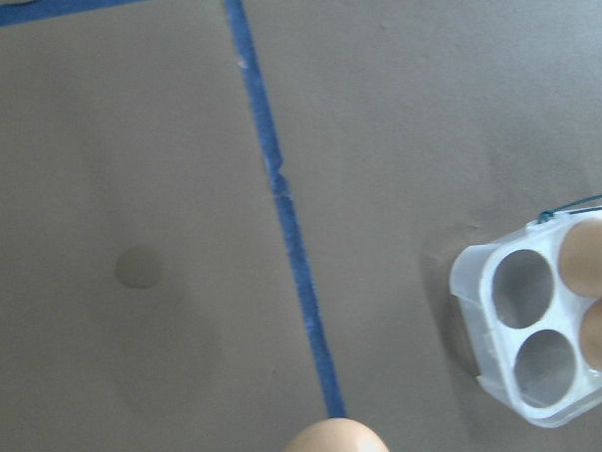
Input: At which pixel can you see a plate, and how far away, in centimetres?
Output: not in view
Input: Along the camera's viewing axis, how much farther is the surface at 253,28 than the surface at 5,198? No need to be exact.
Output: 4 centimeters
